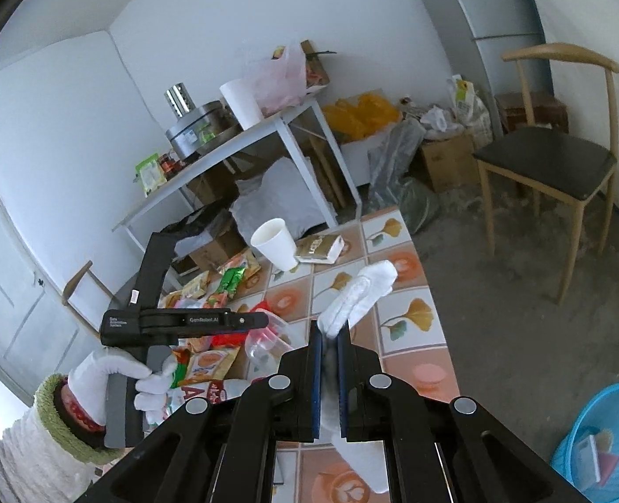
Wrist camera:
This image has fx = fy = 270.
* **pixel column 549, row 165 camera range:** 45 cm
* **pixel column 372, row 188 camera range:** 124 cm
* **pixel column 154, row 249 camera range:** 22 cm
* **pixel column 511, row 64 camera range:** 86 cm
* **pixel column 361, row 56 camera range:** 152 cm
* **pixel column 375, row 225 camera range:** 48 cm
